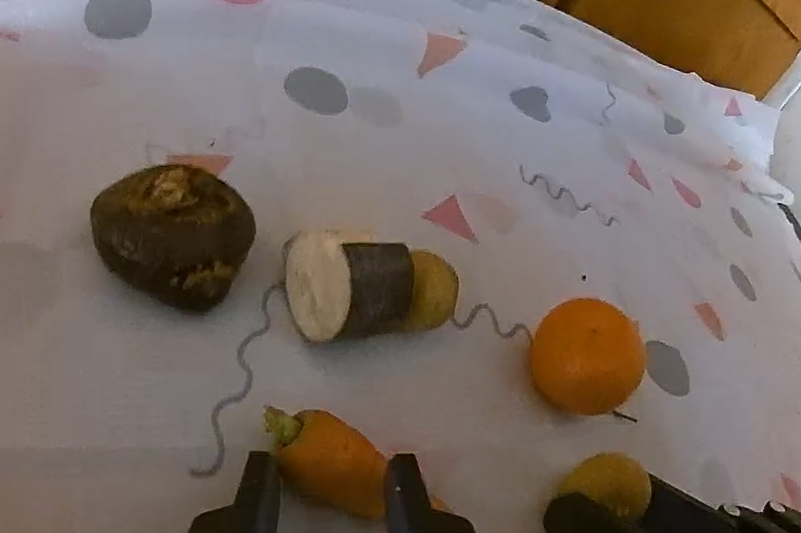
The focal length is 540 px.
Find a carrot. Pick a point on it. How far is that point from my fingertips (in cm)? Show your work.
Where the fingertips would meet: at (327, 466), depth ≈ 13.1 cm
Carrot: at (329, 461), depth ≈ 12.4 cm
Ahead = object depth - fingertip depth = 12.4 - 13.1 = -0.7 cm
Right of the fingertips ≈ 0.1 cm
Down from the fingertips ≈ -0.3 cm
Total distance = √(ahead² + right² + down²) = √((-0.7)² + 0.1² + (-0.3)²) = 0.8 cm
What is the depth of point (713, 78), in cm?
45.8
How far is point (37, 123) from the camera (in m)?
0.16
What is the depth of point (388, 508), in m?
0.11
